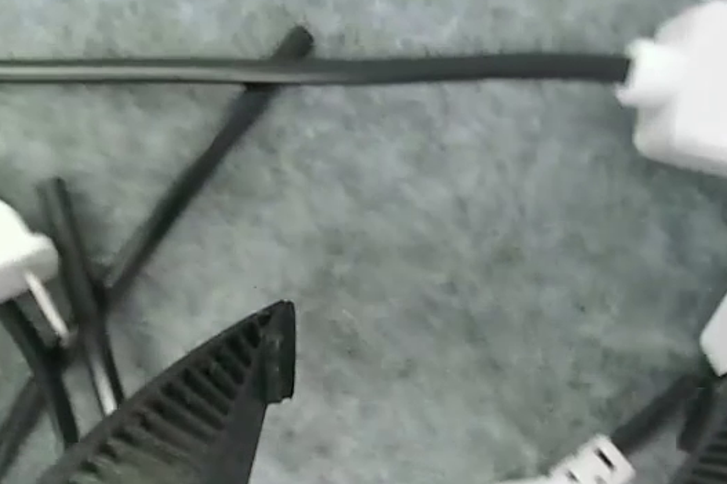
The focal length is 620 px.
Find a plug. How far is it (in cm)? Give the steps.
Position in the image: (695, 84)
Endpoints: (690, 8), (690, 168)
Apparent size = 168 - 8 = 160 px
True size ≈ 3.0 cm
Depth = focal length · true size / apparent size = 620 · 3.0 / 160 = 11.6 cm
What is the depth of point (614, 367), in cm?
13.2
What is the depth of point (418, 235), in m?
0.133
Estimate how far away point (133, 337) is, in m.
0.134
